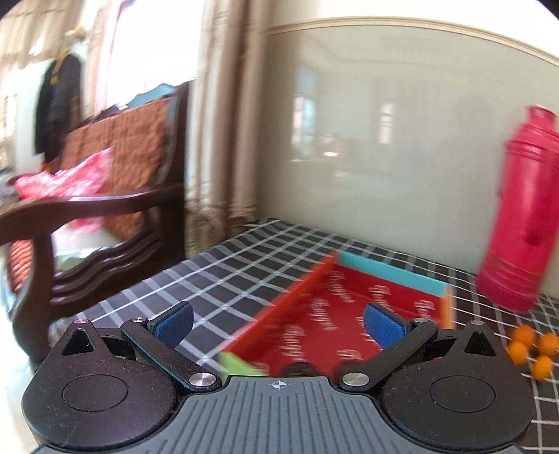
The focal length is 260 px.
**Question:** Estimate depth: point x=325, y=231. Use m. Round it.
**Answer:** 0.59 metres

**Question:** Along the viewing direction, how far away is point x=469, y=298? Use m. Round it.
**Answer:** 0.35 metres

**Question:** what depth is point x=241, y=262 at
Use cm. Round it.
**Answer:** 42 centimetres

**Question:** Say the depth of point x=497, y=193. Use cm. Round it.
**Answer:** 39 centimetres

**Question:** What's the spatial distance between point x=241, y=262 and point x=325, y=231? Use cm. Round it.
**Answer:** 24 centimetres

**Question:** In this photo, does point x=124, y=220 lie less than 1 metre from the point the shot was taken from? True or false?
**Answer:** true

